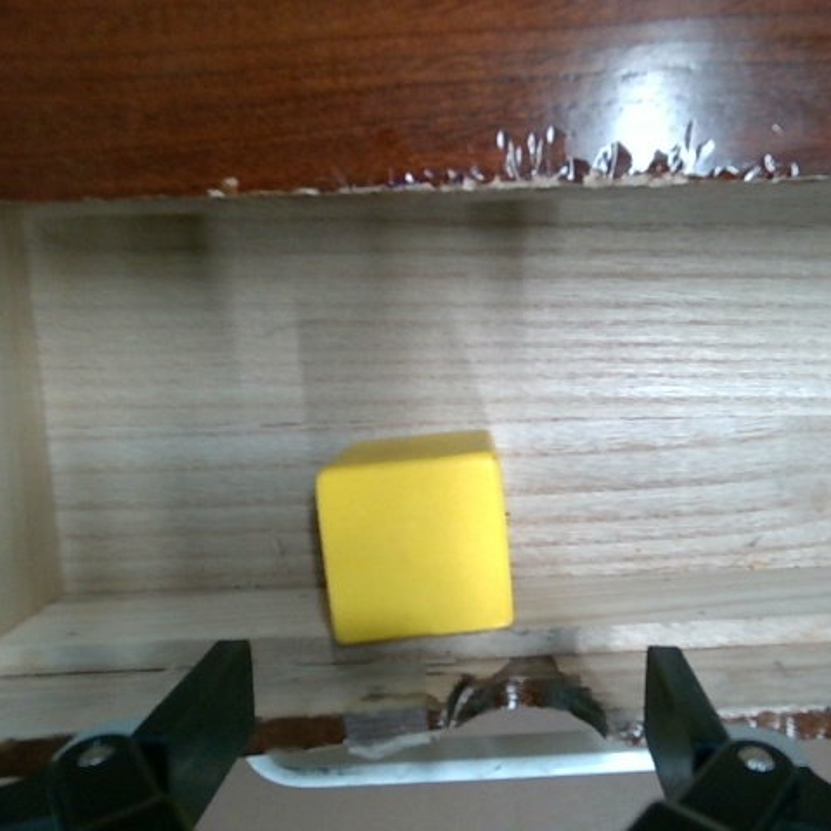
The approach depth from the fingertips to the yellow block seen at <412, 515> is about 0.8 in.
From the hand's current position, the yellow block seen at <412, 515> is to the left.
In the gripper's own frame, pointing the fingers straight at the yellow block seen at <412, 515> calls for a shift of 0.5 in to the left and 1.2 in up.
